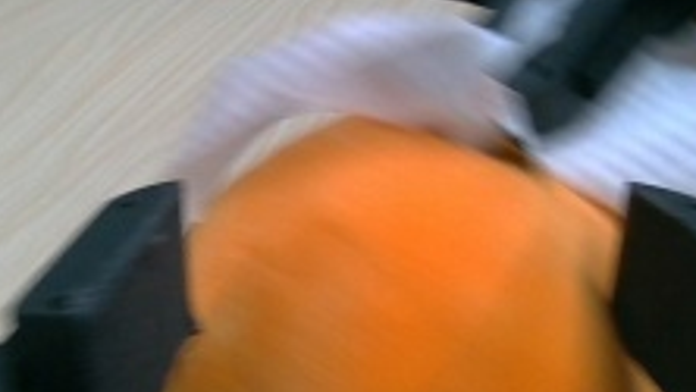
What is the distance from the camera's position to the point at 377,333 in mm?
106

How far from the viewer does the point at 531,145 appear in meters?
0.133

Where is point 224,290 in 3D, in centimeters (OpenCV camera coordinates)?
(-1.8, 1.4, 10.1)

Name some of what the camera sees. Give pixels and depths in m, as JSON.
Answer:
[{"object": "blurred orange", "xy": [399, 337], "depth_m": 0.104}, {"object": "wipe", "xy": [368, 67], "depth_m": 0.124}]

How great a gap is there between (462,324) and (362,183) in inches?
1.20

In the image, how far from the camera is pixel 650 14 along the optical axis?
135 millimetres

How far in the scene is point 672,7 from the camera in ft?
0.447

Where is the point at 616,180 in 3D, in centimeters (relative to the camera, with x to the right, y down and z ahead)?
(5.3, -0.3, 13.4)

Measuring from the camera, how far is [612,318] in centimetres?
9.7

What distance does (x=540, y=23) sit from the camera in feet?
0.430

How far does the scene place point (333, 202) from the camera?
0.118 metres

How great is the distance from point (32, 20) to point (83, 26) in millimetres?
32

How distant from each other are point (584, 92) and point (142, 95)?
0.845ft

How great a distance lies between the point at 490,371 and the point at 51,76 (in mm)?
315

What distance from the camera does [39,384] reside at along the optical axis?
0.215 feet

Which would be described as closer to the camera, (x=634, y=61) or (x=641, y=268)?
(x=641, y=268)

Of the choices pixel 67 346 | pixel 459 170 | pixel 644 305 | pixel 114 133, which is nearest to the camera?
pixel 67 346

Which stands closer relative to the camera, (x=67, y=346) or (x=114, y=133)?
(x=67, y=346)
